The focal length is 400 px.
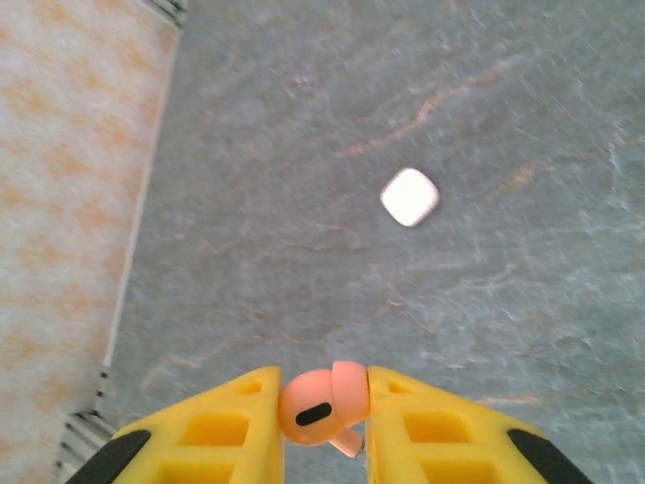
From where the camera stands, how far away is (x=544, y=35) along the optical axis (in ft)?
1.06

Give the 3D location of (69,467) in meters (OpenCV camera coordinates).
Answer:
(-0.398, 0.353, 0.603)

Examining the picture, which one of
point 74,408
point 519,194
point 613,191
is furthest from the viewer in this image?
point 74,408

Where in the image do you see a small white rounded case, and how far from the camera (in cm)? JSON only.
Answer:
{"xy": [409, 196], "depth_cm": 34.4}

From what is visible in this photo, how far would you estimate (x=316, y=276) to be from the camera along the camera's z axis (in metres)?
0.41

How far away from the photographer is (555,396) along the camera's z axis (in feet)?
0.91

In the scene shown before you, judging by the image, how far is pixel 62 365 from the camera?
0.62 m

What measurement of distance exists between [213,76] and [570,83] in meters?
0.47

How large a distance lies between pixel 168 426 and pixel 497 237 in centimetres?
30.3

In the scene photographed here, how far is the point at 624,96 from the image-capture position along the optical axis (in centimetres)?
28.5

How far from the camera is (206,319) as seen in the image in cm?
49.1

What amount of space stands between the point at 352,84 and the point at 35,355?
606mm

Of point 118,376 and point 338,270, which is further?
point 118,376

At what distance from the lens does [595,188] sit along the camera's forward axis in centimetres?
28.5

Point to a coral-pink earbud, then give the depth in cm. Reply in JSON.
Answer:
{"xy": [325, 405], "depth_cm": 8.3}

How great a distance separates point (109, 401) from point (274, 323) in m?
0.34

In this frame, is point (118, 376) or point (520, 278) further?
point (118, 376)

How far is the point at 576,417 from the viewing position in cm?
26.7

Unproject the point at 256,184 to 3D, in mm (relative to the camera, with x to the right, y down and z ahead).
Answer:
(-86, -67, 484)
